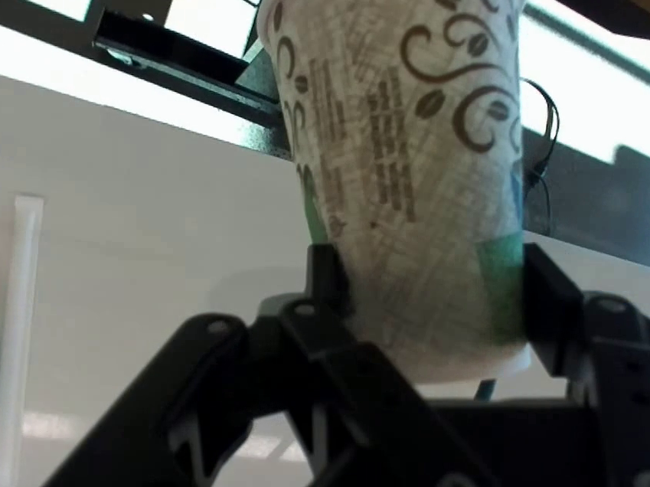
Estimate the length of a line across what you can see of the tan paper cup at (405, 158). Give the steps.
Real size ≈ 6.2 cm
Edge pixels: (294, 159), (519, 158)
Size in pixels = √((519 - 294)² + (159 - 158)²) = 225 px
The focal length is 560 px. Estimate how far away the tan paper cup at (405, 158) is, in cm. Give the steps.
Distance from the camera = focal length × real size / size in pixels = 560 × 6.2 / 225 = 15.4 cm
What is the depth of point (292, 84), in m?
0.158
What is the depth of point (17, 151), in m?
0.331
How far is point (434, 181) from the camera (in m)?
0.144
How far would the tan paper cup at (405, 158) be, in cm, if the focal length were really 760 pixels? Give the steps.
Distance from the camera = focal length × real size / size in pixels = 760 × 6.2 / 225 = 20.9 cm
